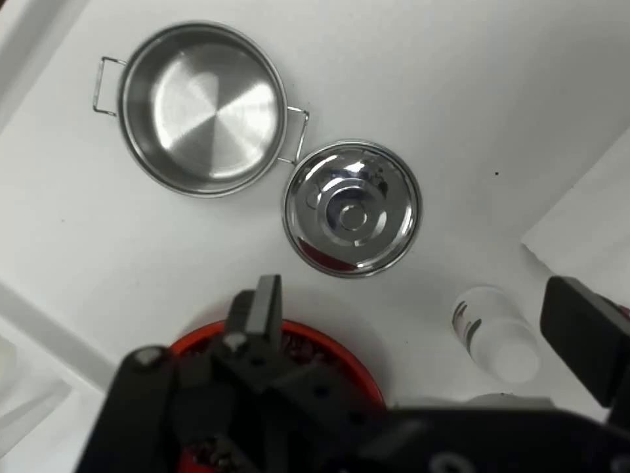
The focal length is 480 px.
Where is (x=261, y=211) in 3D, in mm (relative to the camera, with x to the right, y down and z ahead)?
(-37, -17, 333)

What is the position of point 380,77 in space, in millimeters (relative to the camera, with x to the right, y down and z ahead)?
(42, -102, 309)

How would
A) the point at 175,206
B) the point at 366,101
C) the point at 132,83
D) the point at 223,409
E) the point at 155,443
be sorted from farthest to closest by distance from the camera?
the point at 175,206, the point at 366,101, the point at 132,83, the point at 223,409, the point at 155,443

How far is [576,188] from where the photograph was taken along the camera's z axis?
0.31 meters

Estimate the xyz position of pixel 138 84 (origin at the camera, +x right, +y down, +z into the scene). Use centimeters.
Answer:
(-10.8, -9.3, 29.5)

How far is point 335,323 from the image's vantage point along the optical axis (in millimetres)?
349

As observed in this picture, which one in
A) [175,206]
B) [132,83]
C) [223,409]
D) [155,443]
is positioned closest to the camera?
[155,443]

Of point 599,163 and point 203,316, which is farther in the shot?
point 203,316

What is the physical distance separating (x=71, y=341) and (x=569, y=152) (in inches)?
14.80

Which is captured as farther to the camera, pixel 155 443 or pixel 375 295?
pixel 375 295

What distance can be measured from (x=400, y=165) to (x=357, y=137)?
0.111 feet

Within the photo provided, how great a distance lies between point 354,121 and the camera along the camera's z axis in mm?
316

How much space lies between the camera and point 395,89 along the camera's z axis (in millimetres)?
310

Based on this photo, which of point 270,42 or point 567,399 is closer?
point 270,42

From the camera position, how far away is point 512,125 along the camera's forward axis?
311 millimetres

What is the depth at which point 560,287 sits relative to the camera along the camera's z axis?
149 mm

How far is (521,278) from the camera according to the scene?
334 mm

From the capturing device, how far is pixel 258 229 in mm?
336

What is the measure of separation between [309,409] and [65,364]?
1.081ft

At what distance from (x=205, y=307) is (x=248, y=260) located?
0.05 metres

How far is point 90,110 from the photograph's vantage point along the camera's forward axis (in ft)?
1.06

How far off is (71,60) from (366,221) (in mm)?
221

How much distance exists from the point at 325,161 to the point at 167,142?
0.10 meters
